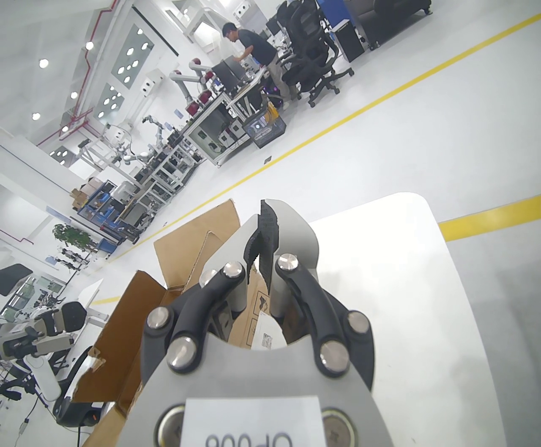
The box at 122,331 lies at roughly 0.42 m from the camera.
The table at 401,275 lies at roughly 0.31 m from the camera.
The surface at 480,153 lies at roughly 0.93 m from the camera.
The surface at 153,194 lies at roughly 4.53 m from the camera.
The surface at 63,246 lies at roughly 4.53 m from the camera.
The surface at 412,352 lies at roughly 0.25 m from the camera.
